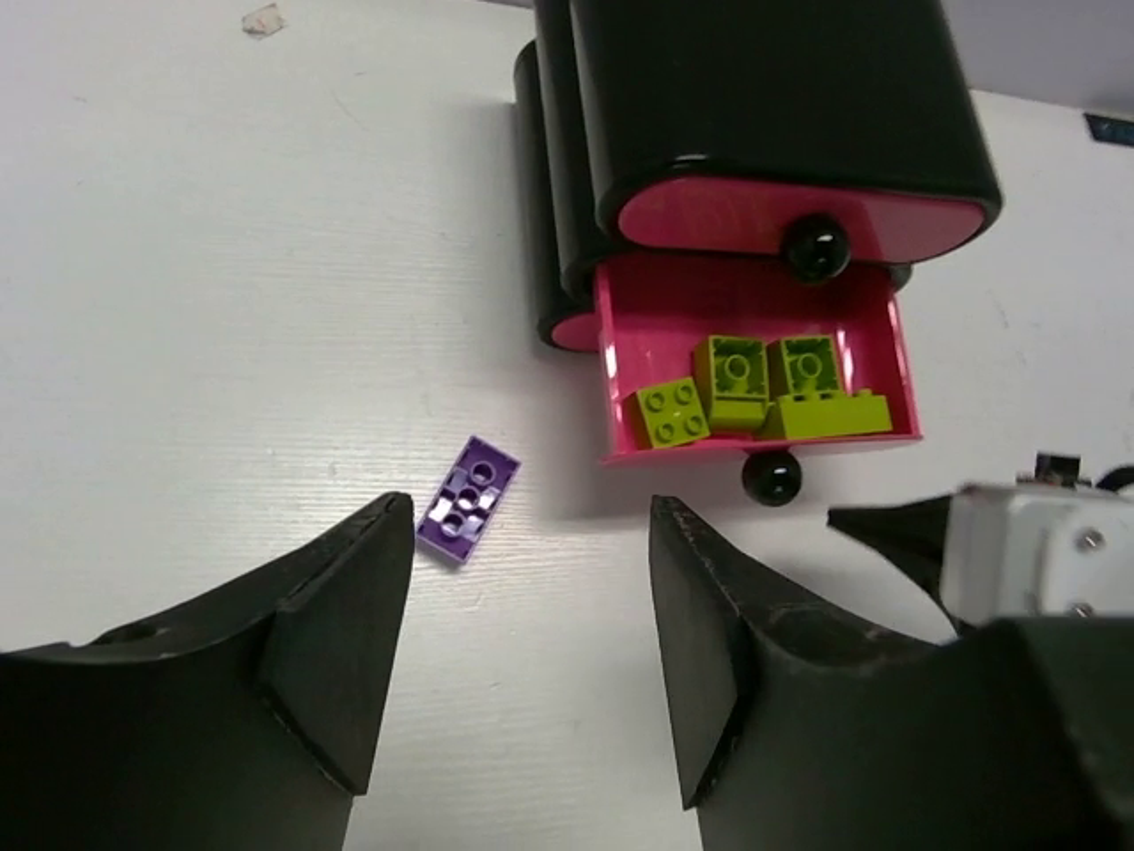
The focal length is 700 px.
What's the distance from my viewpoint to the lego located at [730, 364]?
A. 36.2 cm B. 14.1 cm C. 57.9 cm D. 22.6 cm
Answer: A
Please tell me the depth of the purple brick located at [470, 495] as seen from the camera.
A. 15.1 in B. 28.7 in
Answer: A
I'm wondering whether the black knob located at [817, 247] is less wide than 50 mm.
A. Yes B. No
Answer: A
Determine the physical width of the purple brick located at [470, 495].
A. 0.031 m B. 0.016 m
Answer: A
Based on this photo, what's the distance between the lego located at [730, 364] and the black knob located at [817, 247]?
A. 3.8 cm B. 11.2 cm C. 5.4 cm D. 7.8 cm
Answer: D
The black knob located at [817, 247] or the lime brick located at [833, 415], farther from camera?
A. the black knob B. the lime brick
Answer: B
